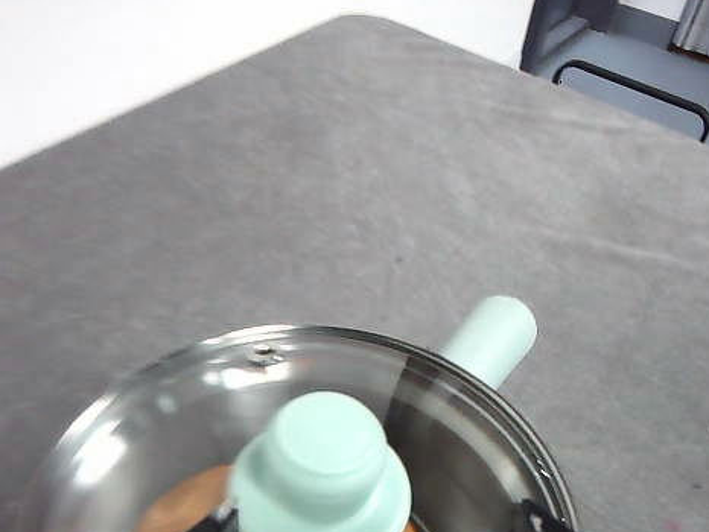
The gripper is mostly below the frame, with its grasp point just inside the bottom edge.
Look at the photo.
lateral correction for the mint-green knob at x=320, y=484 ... Left 15 millimeters
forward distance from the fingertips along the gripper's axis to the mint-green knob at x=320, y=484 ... 43 millimeters
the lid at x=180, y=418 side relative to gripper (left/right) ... Left
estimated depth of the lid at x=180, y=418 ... 221 millimeters
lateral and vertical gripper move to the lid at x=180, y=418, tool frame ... Left 64 millimeters and down 24 millimeters
